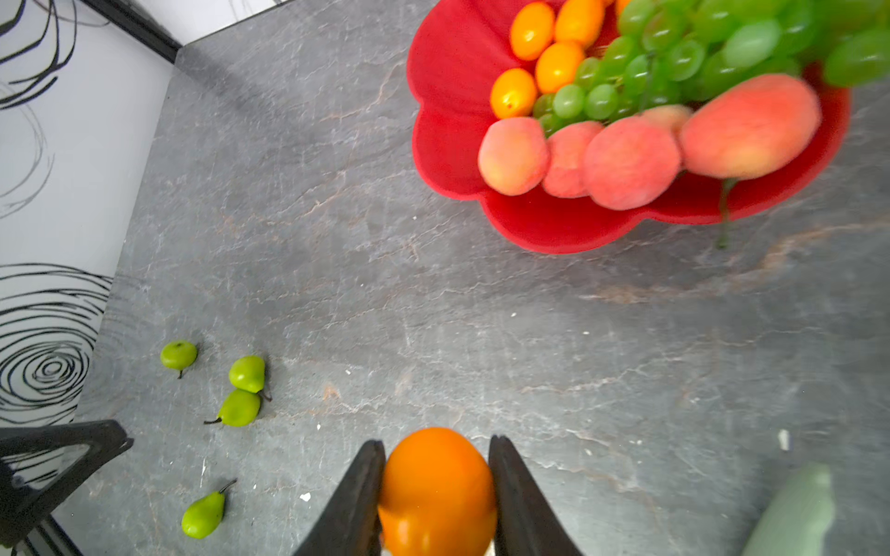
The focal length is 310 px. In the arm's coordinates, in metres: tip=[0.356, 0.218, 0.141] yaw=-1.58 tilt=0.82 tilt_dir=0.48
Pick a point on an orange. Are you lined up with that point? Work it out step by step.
Orange: at (437, 485)
Where the gripper would land if lowered vertically: (431, 454)
Error right in the image ≈ 0.011 m
Error up in the image ≈ -0.001 m
Image right, in the arm's axes = (cos(yaw), sin(yaw)) = (cos(-1.58), sin(-1.58)) = (-0.009, -1.000)
Image up, in the arm's axes = (-sin(yaw), cos(yaw)) = (1.000, -0.009)
Move = error right × image right + error up × image up = 0.011 × (-0.009, -1.000) + (-0.001) × (1.000, -0.009) = (-0.001, -0.011) m
New position = tip + move = (0.356, 0.218) + (-0.001, -0.011) = (0.355, 0.207) m
Distance to move = √((-0.001)² + (-0.011)²) = 0.011 m
Lined up (within 0.02 m)? 0.011 < 0.02, so yes
